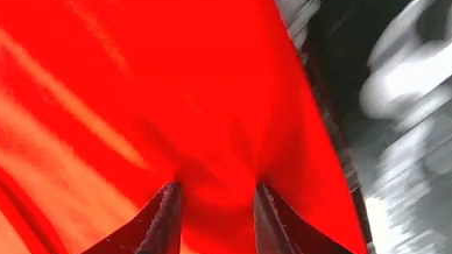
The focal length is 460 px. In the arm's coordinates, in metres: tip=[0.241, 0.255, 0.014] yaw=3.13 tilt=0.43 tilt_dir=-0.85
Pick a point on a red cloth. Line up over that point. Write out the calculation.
Red cloth: at (69, 44)
Where the gripper would land: (220, 189)
Gap right in the picture: about -0.046 m
Gap up in the picture: about 0.046 m
Picture right, in the arm's axes = (cos(yaw), sin(yaw)) = (cos(3.13), sin(3.13)) = (-1.000, 0.012)
Picture up, in the arm's axes = (-sin(yaw), cos(yaw)) = (-0.012, -1.000)
Move = gap right * picture right + gap up * picture up = -0.046 * (-1.000, 0.012) + 0.046 * (-0.012, -1.000) = (0.045, -0.047) m
Target = tip + move = (0.241, 0.255) + (0.045, -0.047) = (0.286, 0.208) m
Length of the move = sqrt(0.045^2 + (-0.047)^2) = 0.065 m
Lined up already (within 0.02 m)? 0.065 >= 0.02, so no
